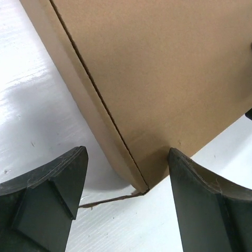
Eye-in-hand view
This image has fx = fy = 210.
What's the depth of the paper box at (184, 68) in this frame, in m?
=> 0.147 meters
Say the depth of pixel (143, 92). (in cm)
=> 13.5 centimeters
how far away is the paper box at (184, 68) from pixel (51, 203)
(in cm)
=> 11.9 centimeters
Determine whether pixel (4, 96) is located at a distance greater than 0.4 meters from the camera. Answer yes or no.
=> No
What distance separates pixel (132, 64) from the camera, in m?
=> 0.130 meters
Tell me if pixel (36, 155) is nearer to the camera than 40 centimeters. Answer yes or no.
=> Yes
